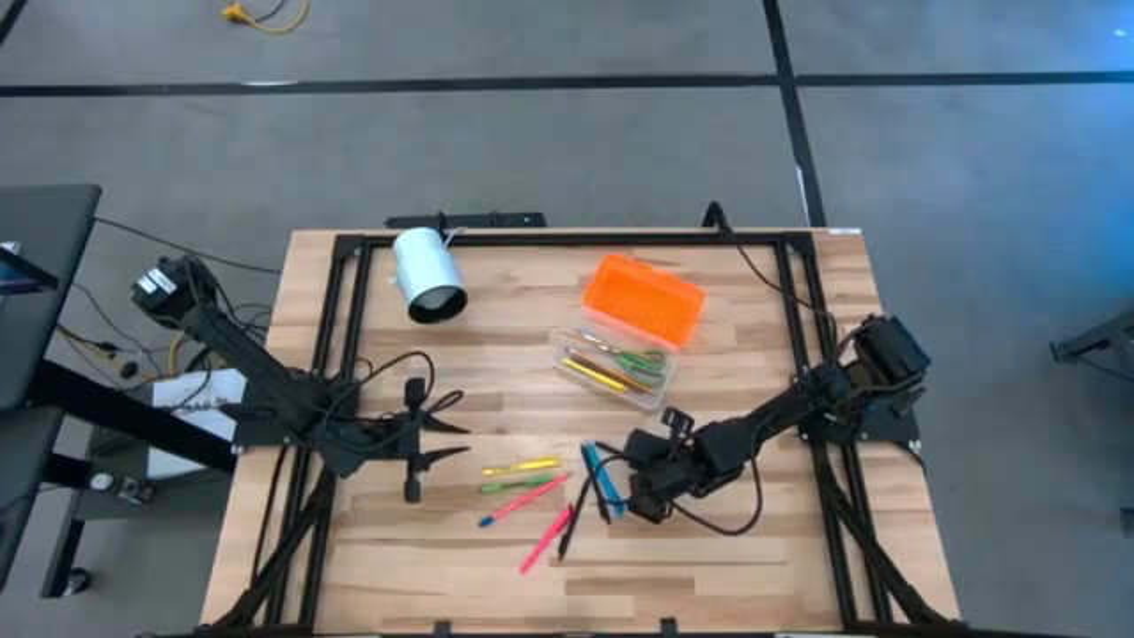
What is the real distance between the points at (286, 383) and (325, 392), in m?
0.05
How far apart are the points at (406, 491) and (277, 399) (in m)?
0.22
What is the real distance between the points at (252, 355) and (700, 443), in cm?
62.2
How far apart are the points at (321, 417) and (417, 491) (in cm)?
17.3
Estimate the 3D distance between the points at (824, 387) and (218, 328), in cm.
76.6
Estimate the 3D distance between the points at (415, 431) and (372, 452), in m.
0.08
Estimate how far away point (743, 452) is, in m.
0.74
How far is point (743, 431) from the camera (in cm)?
74.3
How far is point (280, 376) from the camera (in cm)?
77.9
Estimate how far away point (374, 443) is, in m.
0.82
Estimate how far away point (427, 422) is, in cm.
84.9
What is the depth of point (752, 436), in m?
0.73
